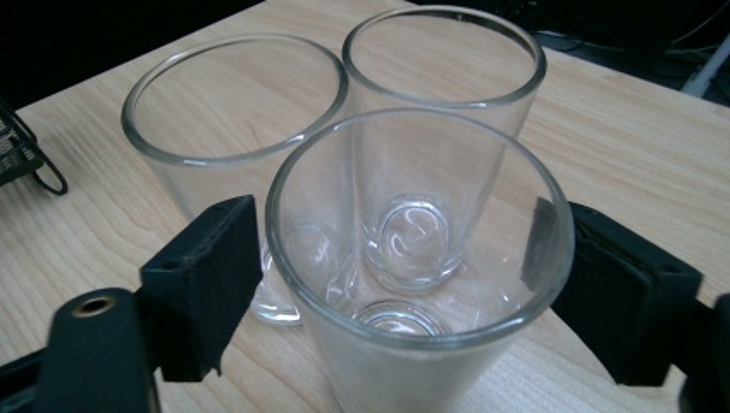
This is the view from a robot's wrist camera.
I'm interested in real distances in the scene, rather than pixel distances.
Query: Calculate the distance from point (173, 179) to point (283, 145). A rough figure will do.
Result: approximately 3 centimeters
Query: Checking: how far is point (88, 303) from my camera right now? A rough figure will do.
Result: approximately 6 centimeters
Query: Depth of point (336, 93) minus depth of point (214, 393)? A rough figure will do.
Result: approximately -5 centimeters
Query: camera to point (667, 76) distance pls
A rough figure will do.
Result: approximately 139 centimeters
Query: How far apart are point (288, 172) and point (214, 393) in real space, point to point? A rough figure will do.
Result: approximately 12 centimeters
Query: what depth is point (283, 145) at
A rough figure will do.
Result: approximately 9 centimeters
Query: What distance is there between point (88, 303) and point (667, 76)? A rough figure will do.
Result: approximately 185 centimeters
